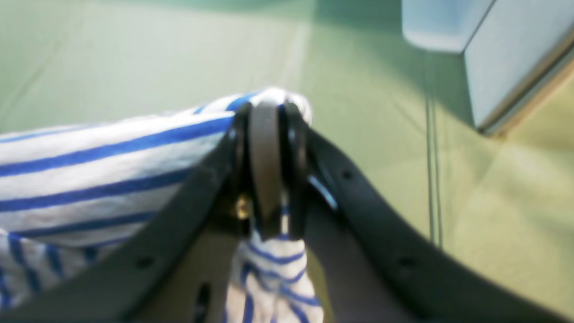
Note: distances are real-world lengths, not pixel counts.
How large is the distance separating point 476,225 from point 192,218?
24.3 centimetres

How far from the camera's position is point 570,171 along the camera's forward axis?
268mm

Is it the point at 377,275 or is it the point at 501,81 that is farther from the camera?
the point at 501,81

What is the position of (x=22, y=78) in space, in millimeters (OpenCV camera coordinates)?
(-256, -81, 301)

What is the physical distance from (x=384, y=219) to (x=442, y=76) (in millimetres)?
297

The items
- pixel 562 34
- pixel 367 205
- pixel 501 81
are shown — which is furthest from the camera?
pixel 501 81

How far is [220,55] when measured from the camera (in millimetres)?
324

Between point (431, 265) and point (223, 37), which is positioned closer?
point (431, 265)

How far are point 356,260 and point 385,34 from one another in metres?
0.335

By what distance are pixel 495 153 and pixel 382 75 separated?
0.120m

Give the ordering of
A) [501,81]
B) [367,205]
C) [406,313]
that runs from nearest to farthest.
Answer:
[406,313], [367,205], [501,81]

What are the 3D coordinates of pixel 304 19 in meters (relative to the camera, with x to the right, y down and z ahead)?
(0.019, -0.158, 0.356)

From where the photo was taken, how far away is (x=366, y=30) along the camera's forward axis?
1.152 ft

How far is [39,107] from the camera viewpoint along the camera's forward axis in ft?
0.936

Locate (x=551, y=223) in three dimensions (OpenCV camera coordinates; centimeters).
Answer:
(19.8, 4.6, 24.7)

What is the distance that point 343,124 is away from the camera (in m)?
0.287

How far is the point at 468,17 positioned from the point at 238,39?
9.44 inches

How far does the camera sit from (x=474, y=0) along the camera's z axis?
0.324 m

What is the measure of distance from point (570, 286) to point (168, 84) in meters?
0.355

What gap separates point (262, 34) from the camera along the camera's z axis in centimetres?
34.3

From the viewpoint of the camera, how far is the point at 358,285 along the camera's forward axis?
0.225ft

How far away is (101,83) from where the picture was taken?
11.85 inches
